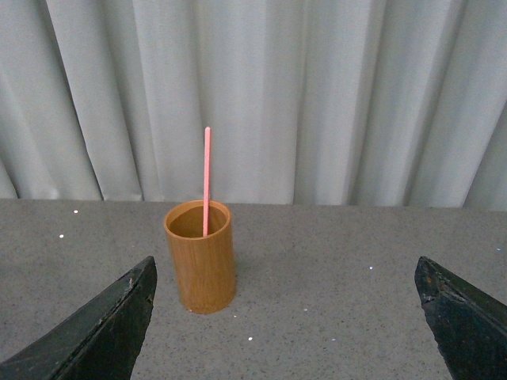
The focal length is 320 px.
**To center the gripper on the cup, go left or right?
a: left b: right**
a

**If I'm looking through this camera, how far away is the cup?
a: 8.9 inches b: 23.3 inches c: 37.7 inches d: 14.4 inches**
d

